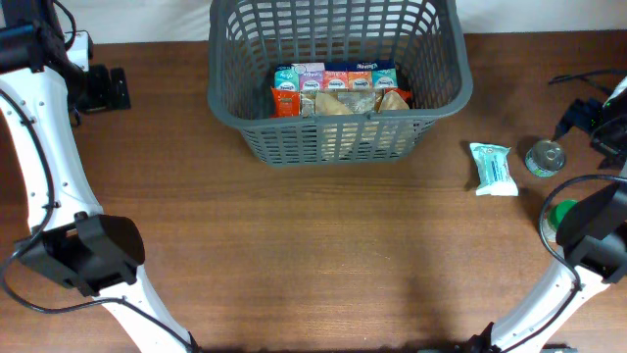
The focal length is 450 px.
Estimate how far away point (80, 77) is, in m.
0.621
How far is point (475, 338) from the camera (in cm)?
71.6
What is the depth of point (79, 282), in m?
0.530
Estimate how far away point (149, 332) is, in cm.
61.2
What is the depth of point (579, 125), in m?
0.729
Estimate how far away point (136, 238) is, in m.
0.561
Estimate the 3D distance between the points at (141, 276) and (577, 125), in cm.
70.3
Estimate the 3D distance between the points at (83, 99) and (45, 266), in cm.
27.5
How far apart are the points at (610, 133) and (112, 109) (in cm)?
78.0
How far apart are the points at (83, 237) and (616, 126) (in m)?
0.753
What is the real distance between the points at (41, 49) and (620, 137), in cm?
81.8
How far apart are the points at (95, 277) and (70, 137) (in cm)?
16.7
